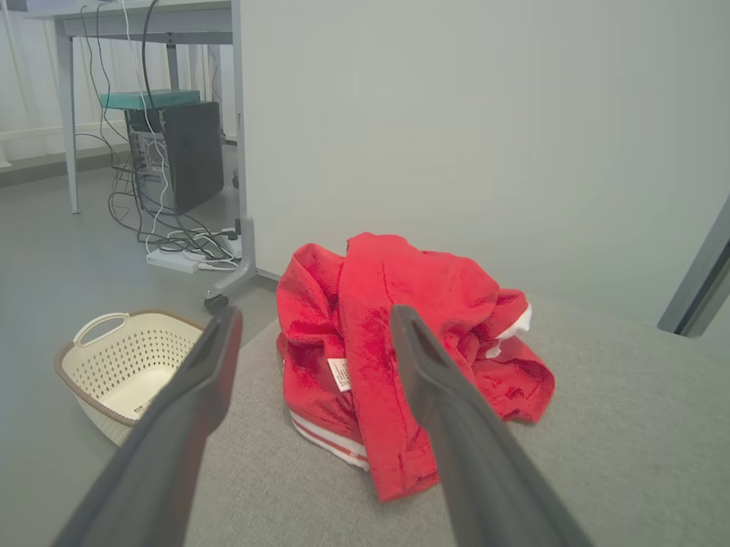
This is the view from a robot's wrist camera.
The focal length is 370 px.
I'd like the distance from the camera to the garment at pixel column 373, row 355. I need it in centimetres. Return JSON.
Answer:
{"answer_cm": 25.9}
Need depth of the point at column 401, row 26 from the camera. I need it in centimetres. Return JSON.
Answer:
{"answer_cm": 72.1}
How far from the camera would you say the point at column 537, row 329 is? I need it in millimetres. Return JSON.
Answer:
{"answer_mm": 423}
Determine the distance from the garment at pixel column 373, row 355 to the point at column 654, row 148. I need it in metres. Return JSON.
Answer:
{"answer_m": 0.642}
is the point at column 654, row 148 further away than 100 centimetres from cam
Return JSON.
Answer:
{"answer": false}
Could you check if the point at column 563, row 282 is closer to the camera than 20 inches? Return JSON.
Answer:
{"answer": false}
